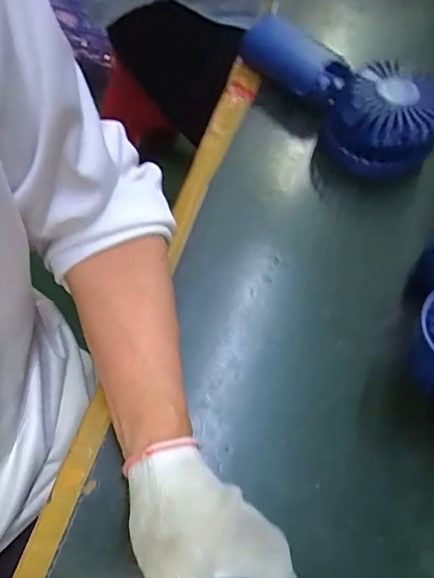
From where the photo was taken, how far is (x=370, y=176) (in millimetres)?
414

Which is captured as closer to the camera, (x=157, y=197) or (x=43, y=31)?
(x=43, y=31)

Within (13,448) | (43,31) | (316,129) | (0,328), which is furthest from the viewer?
(316,129)

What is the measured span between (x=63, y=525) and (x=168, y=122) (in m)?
0.767

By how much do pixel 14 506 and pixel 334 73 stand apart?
1.493ft

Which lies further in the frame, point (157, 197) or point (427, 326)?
point (157, 197)

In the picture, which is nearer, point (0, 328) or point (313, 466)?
point (0, 328)

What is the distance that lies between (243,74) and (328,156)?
0.114 metres

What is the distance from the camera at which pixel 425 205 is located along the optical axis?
1.358ft

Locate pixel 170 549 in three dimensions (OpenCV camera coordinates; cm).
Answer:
(-2.2, 12.5, 19.5)

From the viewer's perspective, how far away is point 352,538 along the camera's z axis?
292mm

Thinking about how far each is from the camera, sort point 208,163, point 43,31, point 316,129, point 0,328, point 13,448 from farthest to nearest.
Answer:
point 316,129
point 208,163
point 13,448
point 0,328
point 43,31

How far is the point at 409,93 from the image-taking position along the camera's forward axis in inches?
16.15

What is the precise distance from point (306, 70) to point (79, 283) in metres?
0.274

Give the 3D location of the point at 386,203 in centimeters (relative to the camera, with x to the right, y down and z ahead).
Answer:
(13.0, -6.1, 41.3)

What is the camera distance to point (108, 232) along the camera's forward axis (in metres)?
0.293

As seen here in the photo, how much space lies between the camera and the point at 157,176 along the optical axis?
12.85 inches

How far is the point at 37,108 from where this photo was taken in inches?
9.31

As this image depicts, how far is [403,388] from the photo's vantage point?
0.352m

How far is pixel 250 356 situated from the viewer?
343 millimetres

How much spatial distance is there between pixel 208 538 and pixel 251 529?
0.025 metres

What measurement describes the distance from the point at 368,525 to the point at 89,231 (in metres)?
0.267

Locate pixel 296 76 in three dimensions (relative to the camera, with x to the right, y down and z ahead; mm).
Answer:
(60, -170, 447)
